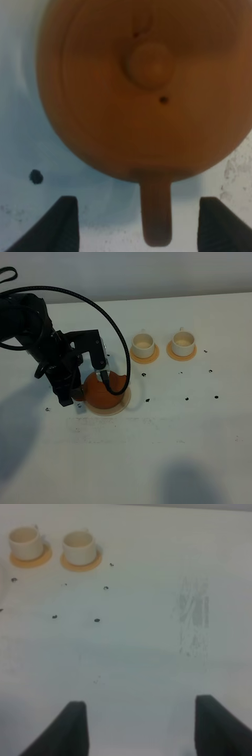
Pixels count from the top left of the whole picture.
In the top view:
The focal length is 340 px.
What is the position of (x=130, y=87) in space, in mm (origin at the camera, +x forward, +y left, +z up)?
(107, -1, 12)

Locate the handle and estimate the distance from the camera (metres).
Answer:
[156,213], 0.122 metres

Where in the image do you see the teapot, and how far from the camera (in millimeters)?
(151, 80), 102 millimeters

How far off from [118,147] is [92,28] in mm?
39

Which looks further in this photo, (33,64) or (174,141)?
(33,64)

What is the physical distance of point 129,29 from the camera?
0.104m

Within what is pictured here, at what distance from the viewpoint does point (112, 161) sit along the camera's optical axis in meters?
0.117

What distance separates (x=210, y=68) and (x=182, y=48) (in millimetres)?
11

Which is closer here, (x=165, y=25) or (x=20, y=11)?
(x=165, y=25)

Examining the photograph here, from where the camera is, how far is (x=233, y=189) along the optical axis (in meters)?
0.180

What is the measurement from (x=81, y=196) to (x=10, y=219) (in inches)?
1.65

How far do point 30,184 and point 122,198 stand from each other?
51 millimetres

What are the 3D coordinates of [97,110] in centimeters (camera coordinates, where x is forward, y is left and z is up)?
(11.0, 0.9, 0.5)

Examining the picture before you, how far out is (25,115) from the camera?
0.179 meters

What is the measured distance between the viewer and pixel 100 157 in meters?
0.117

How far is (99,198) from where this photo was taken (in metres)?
0.185

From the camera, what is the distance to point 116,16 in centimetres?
10.4

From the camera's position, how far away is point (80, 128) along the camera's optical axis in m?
0.114
